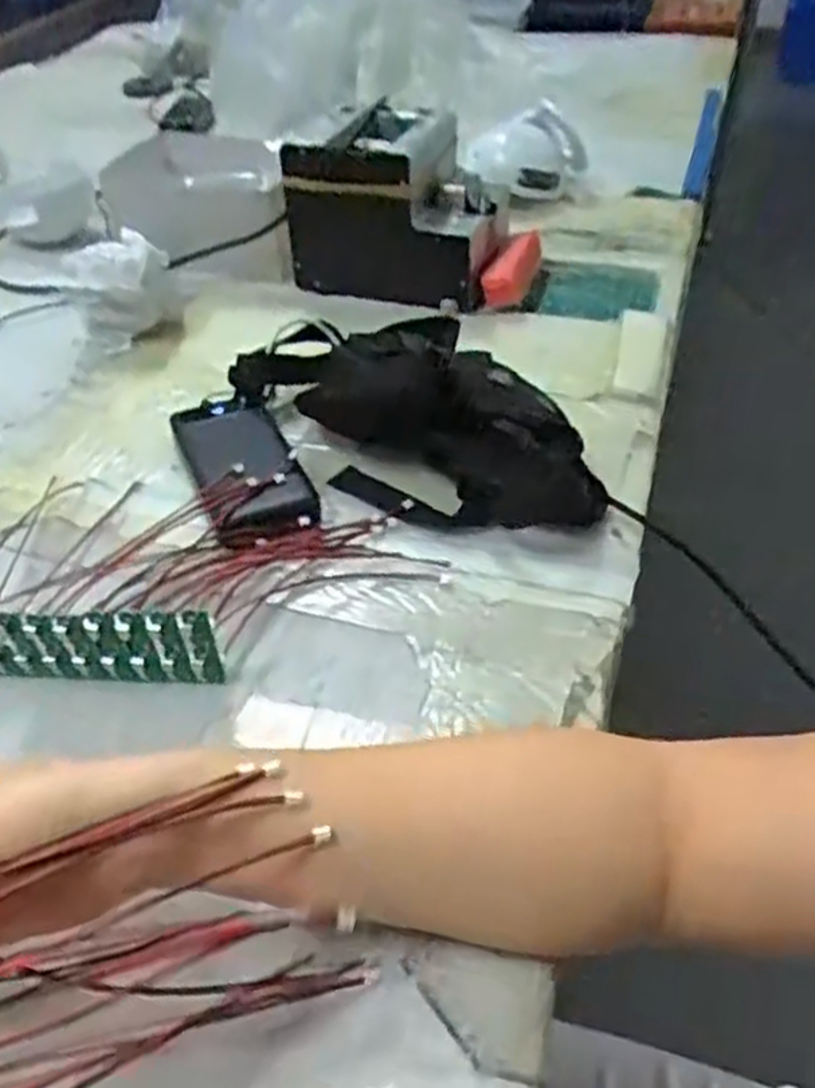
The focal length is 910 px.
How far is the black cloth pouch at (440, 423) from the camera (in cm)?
67.6
